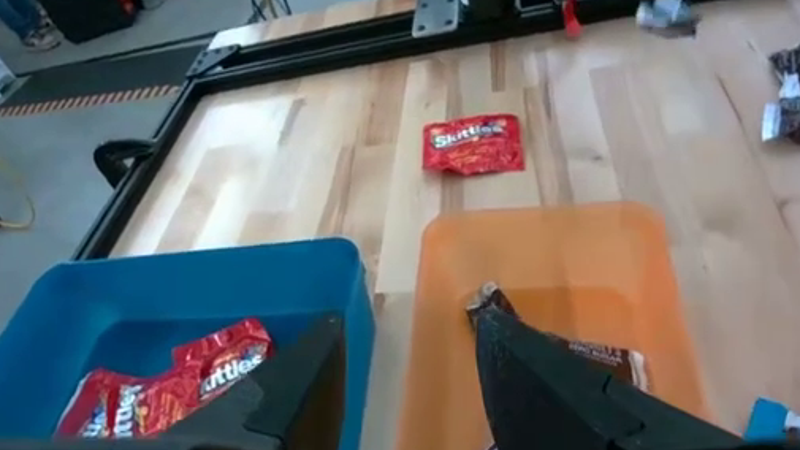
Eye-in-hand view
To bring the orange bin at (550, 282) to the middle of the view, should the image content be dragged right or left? left
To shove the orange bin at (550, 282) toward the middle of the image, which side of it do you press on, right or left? right
